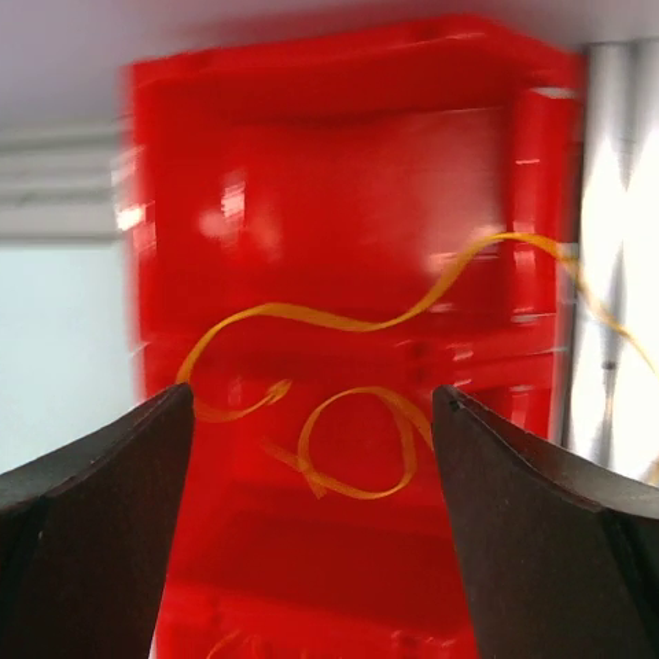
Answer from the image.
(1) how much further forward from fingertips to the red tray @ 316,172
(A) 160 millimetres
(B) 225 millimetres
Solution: A
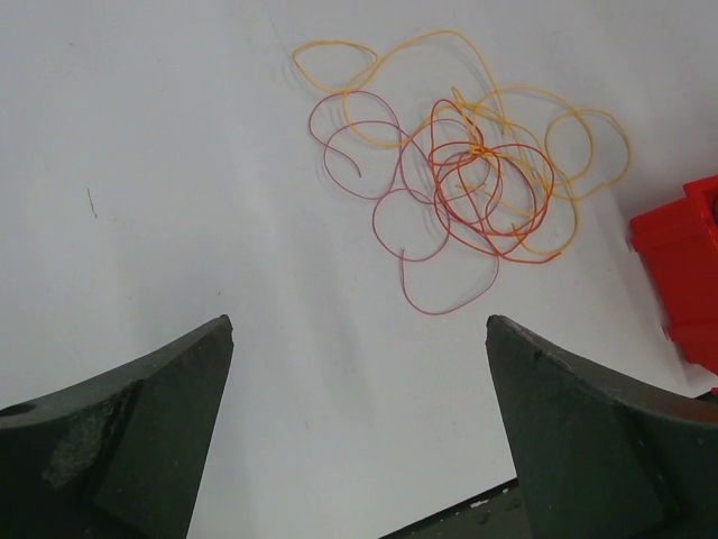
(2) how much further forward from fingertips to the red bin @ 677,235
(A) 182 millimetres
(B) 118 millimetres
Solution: A
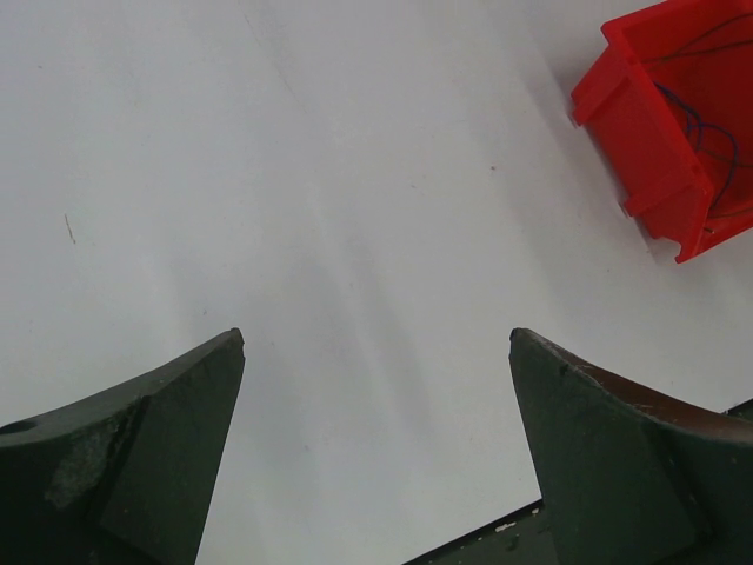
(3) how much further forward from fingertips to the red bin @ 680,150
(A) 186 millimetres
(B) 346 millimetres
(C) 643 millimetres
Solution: A
